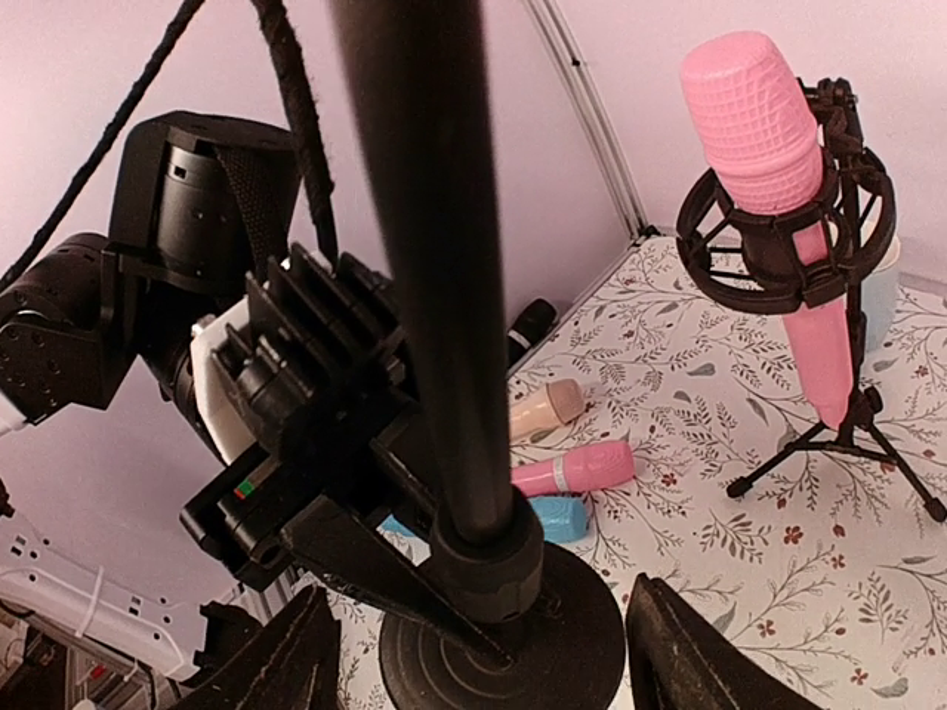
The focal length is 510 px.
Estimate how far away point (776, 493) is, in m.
0.361
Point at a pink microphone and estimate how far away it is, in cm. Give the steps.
Pixel: (602, 465)
Endpoints: (569, 453), (576, 491)
Apparent span = sqrt((576 - 569)**2 + (491 - 453)**2) = 39 px
Actual span ~ 3.6 cm
Depth = focal length * actual span / apparent span = 510 * 3.6 / 39 = 47.1 cm
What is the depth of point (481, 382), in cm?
6.3
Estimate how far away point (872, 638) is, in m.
0.236
